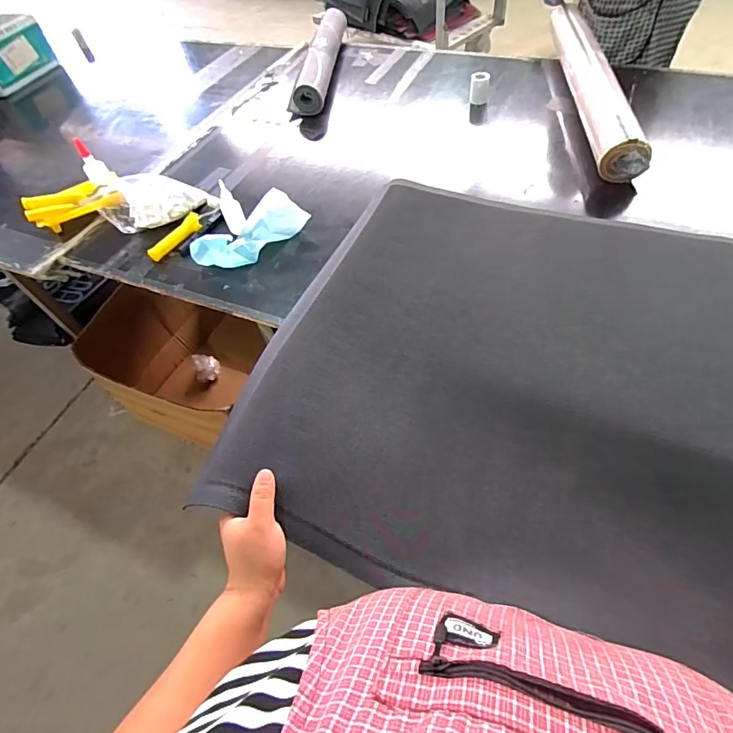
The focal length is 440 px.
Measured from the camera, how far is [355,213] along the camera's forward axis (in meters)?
0.97

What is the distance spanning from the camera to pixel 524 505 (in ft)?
1.88

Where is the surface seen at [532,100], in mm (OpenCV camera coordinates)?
(493, -789, 1248)

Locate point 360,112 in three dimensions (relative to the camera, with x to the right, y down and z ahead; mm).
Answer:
(-17, -765, 1289)

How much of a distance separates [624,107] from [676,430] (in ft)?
2.61

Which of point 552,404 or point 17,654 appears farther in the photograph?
point 17,654

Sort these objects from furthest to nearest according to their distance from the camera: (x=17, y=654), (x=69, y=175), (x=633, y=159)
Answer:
(x=17, y=654) > (x=69, y=175) > (x=633, y=159)

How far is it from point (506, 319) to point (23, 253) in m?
1.11

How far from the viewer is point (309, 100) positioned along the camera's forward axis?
47.81 inches

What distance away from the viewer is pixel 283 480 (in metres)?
0.49

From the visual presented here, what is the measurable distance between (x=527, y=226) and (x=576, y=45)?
2.501 feet

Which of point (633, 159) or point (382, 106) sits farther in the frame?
point (382, 106)

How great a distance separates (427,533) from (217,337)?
1.47 metres

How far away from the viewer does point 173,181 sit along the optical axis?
0.99 metres

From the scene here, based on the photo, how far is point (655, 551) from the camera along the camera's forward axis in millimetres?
537

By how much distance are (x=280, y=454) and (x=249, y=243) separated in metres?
0.54

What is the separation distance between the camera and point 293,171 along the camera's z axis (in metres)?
1.07

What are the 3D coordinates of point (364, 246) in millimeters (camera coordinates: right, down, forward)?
(-4, -230, 824)

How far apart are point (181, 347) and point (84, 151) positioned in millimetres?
934

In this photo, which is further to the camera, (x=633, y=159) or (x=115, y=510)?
(x=115, y=510)

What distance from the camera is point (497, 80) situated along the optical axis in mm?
1262

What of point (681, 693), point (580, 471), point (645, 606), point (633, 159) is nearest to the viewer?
point (681, 693)

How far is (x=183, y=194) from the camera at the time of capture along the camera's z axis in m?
0.99
